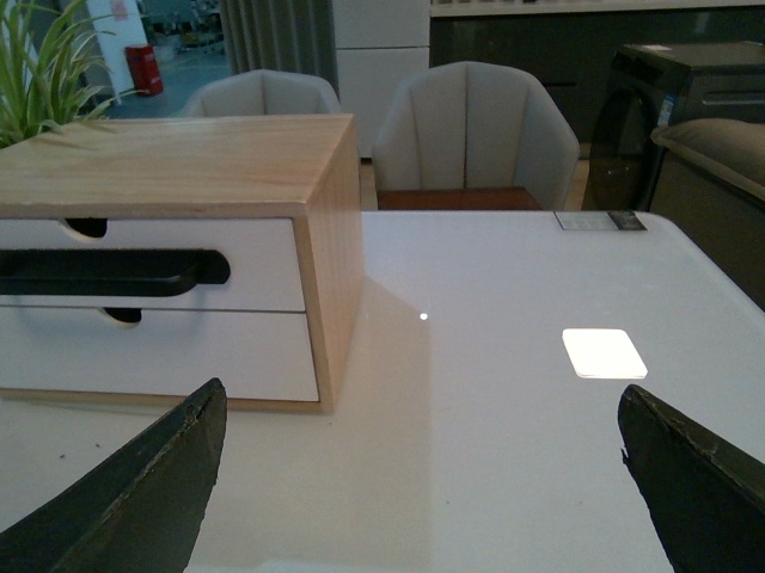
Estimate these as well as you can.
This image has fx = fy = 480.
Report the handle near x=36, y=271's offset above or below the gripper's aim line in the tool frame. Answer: down: 3.7 inches
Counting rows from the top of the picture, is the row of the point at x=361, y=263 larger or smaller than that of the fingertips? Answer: smaller
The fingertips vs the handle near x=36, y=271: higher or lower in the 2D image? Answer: lower
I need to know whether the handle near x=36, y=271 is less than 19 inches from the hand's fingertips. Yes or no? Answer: yes
